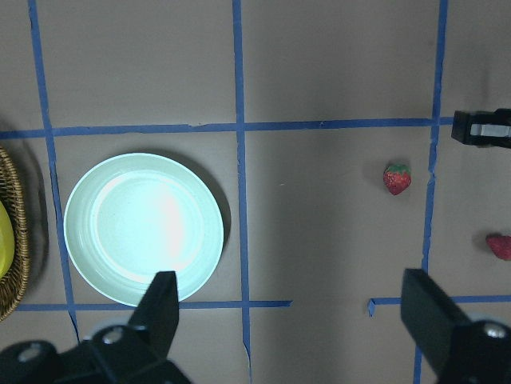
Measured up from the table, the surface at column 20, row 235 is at 4 centimeters.
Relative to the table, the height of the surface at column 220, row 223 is 2 centimeters.
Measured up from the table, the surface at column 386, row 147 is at 0 centimeters.
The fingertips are 31 centimeters off the table.
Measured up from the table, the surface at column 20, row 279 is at 3 centimeters.
